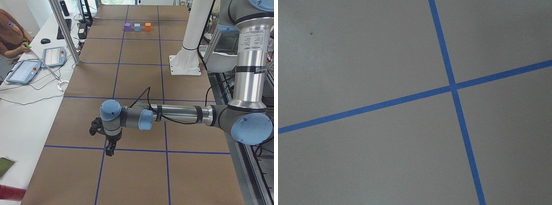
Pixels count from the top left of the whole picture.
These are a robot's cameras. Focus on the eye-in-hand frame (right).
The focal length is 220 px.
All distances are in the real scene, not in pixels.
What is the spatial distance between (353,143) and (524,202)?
29.6 centimetres

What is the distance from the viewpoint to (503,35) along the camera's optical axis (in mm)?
348

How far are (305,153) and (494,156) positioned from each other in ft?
1.06

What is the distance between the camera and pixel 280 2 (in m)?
0.39

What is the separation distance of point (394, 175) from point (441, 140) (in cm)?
9.9

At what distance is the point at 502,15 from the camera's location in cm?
34.9

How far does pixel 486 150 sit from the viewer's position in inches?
13.80

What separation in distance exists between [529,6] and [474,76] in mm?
140

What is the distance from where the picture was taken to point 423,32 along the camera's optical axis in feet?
1.19

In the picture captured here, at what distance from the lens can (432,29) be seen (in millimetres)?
360

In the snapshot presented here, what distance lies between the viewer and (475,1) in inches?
13.91

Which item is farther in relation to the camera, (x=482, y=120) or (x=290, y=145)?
(x=290, y=145)

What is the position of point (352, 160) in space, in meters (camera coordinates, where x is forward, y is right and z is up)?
(0.374, -0.107, -0.100)

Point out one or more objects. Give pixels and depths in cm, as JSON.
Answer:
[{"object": "tape crossing", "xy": [453, 87], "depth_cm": 35.6}]

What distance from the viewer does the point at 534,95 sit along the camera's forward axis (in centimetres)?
34.3

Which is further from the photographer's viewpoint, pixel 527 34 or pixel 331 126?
pixel 331 126

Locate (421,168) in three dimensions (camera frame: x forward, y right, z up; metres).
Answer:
(0.362, 0.010, -0.110)
